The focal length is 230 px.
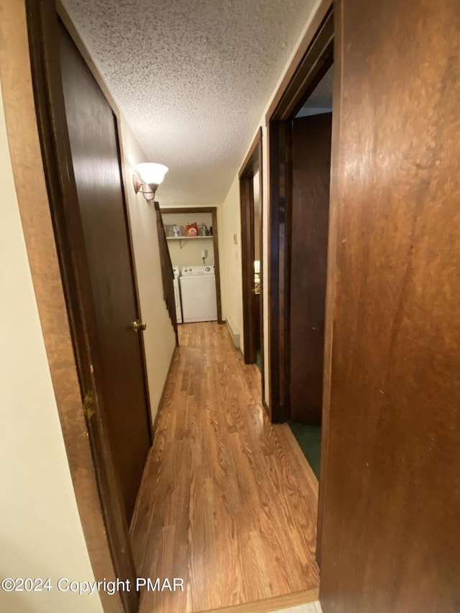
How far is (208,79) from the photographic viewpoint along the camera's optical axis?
1.15 m

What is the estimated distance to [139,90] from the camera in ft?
4.01

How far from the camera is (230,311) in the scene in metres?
3.84

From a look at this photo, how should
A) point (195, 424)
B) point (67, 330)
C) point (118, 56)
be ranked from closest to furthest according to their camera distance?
point (67, 330) < point (118, 56) < point (195, 424)

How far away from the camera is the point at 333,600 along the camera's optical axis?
2.56 feet

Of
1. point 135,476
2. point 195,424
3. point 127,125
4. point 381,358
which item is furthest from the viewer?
point 195,424

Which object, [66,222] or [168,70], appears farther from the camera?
[168,70]

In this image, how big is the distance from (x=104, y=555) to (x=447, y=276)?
1.18 meters

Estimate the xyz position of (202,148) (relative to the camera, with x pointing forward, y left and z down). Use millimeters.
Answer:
(1937, 229, -1311)

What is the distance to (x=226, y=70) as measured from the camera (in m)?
1.11

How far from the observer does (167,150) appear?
6.40ft

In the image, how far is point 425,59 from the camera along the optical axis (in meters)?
0.37

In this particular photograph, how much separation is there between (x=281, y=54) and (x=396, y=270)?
120 cm

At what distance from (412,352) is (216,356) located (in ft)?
8.95

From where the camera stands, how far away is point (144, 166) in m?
1.70

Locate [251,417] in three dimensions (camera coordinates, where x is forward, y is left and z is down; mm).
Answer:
(1889, -171, 901)

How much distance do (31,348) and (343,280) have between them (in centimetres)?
84

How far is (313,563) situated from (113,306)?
140cm

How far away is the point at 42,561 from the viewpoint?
0.73 meters

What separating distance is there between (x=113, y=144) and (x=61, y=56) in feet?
1.68

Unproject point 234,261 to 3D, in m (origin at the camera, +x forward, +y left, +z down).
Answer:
(3.19, -0.06, -0.61)

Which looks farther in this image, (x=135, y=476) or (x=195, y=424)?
(x=195, y=424)

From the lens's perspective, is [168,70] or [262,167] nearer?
[168,70]
